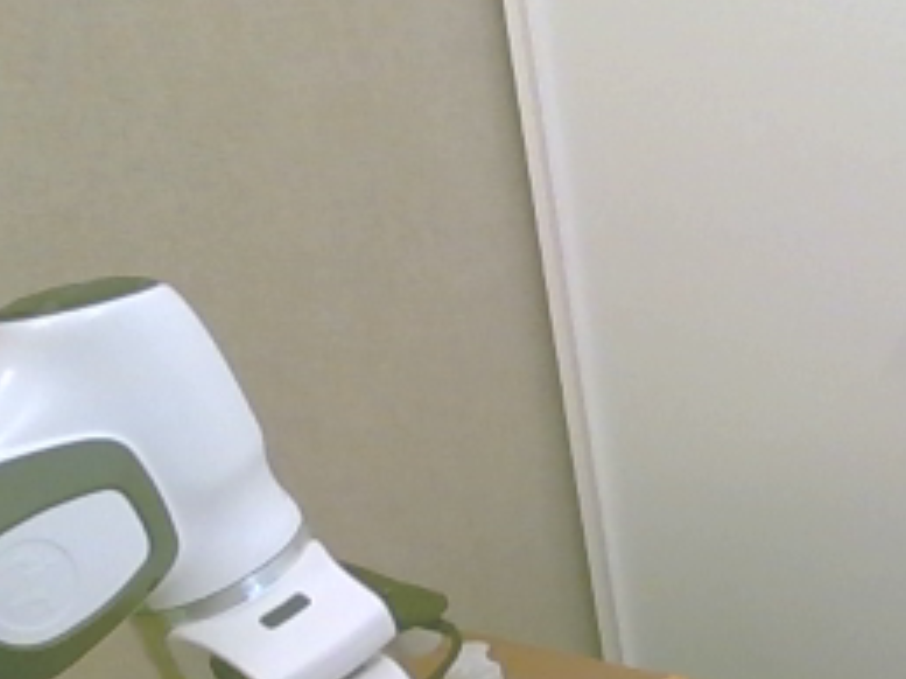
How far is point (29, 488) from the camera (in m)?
0.499
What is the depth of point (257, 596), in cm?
58.2
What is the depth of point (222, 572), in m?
0.574
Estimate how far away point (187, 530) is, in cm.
55.9
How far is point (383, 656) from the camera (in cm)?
58.4
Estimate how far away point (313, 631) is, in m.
0.566
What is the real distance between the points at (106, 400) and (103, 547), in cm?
5.9
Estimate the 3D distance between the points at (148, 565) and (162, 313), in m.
0.102
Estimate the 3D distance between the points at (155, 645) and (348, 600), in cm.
8.8
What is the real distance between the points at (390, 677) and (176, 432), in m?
0.132
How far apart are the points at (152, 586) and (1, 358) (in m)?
0.104
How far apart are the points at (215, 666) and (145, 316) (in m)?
0.146
